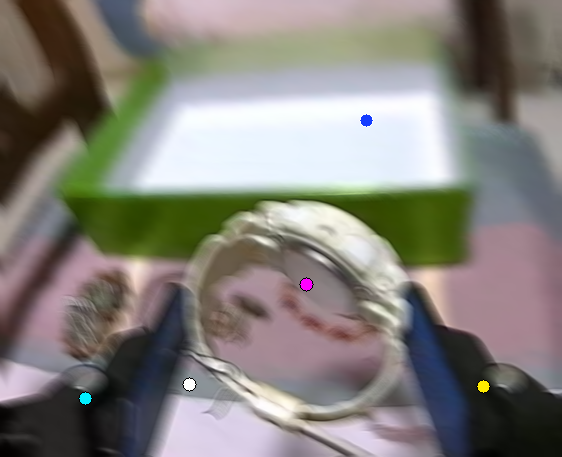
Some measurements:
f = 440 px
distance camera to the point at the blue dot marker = 38.9 centimetres.
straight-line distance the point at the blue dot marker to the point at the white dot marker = 27.4 centimetres.
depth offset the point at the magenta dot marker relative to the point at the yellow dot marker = 6.4 centimetres.
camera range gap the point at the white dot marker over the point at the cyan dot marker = 17.8 centimetres.
